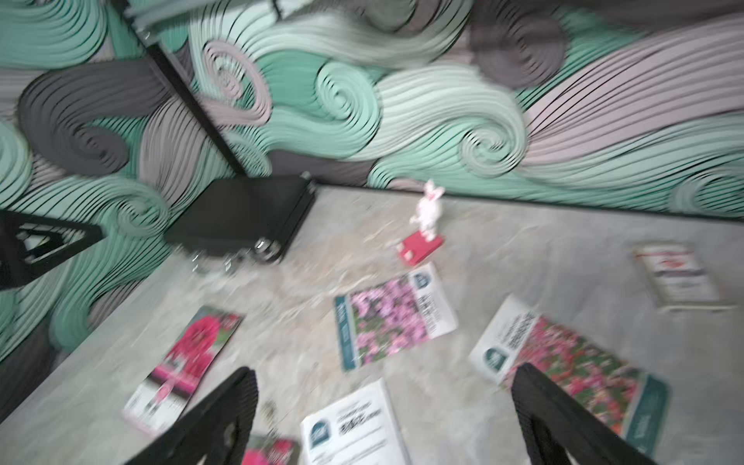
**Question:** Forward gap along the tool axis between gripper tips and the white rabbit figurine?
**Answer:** Around 0.336 metres

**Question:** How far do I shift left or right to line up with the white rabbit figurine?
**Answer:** Right by 0.077 metres

